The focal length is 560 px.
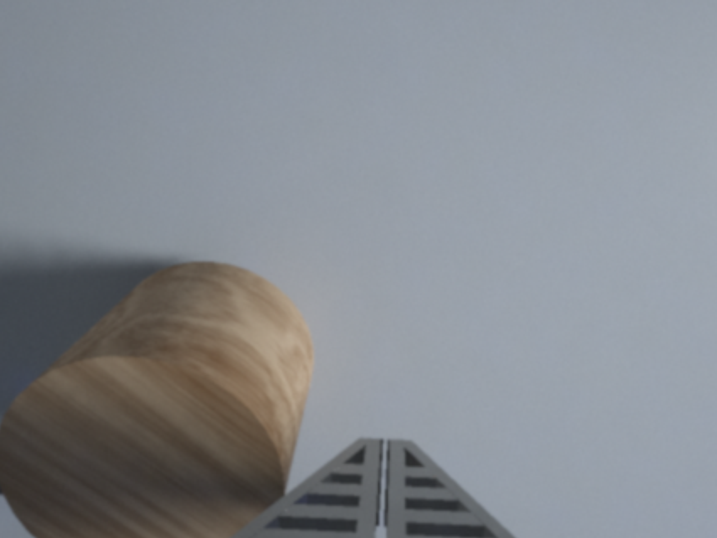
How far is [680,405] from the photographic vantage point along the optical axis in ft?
0.534

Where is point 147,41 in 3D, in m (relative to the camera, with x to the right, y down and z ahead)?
(-0.049, -0.053, 0.134)

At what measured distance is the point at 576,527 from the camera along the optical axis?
0.180 m

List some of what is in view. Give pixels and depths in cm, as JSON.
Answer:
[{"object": "cylinder", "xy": [161, 425], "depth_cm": 11.0}]

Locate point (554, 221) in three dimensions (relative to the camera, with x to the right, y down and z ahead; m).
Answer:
(0.052, -0.013, 0.145)

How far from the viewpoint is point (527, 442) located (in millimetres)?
170

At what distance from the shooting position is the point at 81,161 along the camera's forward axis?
0.145 metres

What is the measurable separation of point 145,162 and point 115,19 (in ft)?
0.108

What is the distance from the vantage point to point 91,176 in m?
0.146

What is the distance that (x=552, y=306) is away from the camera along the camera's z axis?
0.503ft

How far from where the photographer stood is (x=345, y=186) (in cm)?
14.4

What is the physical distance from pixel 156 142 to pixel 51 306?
56mm

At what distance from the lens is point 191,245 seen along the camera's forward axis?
0.152 metres
